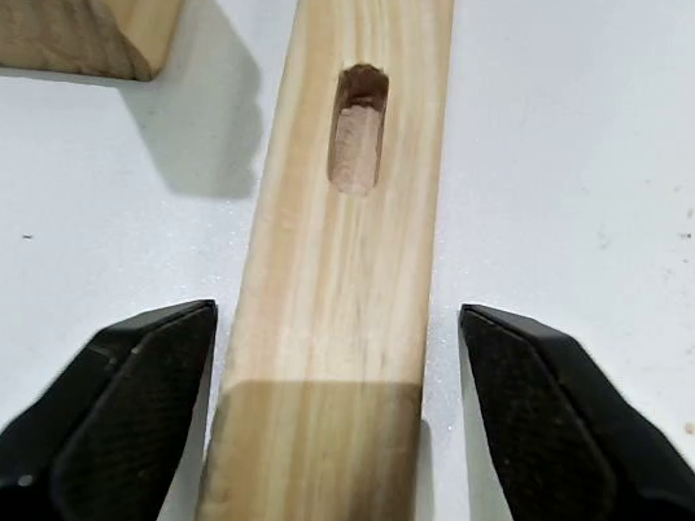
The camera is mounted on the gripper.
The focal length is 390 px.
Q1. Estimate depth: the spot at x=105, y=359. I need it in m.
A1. Roughly 0.065 meters

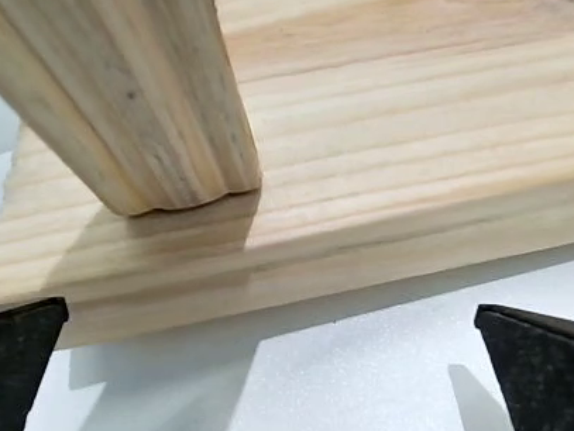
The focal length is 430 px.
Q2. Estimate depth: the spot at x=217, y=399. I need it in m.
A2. Roughly 0.114 meters

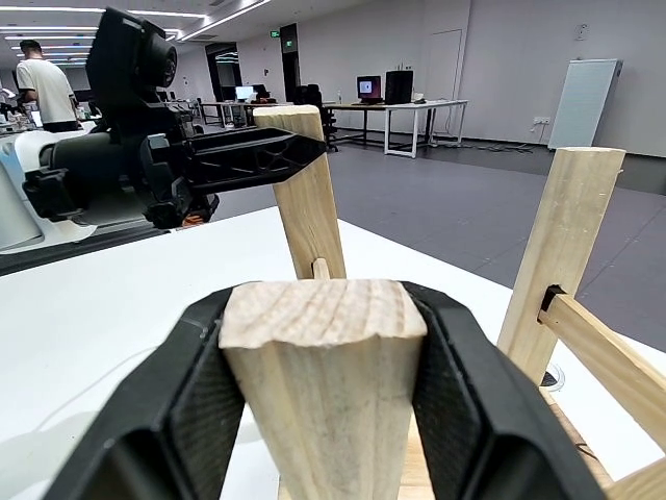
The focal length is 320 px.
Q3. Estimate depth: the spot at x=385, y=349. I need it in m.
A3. Roughly 0.068 meters

